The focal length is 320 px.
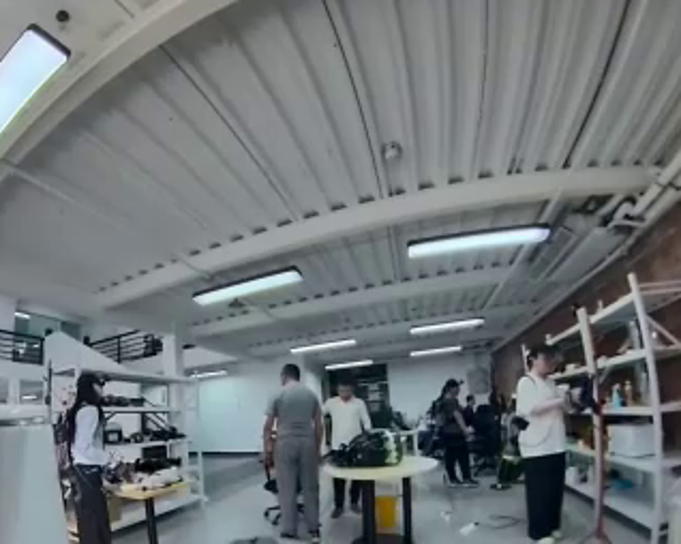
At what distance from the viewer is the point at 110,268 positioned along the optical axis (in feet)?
9.321

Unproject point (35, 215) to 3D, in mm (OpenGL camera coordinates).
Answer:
(-2235, 613, -1868)

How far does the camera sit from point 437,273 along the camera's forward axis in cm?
438.2

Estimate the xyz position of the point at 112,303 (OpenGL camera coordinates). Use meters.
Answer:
(-2.528, -0.217, -3.083)

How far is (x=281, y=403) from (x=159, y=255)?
1.862 metres

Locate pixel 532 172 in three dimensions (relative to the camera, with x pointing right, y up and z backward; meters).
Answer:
(1.531, 0.847, -2.617)

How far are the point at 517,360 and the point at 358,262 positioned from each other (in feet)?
11.694

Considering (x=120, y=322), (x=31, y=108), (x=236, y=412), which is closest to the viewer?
(x=31, y=108)

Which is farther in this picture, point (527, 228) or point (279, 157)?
point (527, 228)

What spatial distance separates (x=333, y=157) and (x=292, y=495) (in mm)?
2736

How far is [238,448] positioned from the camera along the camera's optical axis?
15.391 feet

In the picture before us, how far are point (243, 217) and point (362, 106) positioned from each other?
129.7 centimetres

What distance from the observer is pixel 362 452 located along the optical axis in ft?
7.762

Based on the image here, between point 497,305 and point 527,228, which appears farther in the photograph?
point 497,305

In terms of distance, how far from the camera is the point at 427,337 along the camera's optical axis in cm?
530.3

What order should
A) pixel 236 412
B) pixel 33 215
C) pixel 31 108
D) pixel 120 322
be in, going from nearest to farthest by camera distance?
pixel 31 108 < pixel 33 215 < pixel 120 322 < pixel 236 412

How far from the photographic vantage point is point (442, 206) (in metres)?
2.656

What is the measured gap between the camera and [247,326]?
457.0 cm

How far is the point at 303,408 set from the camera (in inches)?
103.64

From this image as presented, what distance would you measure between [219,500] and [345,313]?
11.161ft

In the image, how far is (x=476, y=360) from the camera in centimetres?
527.3

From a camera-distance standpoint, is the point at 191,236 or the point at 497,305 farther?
the point at 497,305

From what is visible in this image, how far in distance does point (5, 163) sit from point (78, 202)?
0.607 m
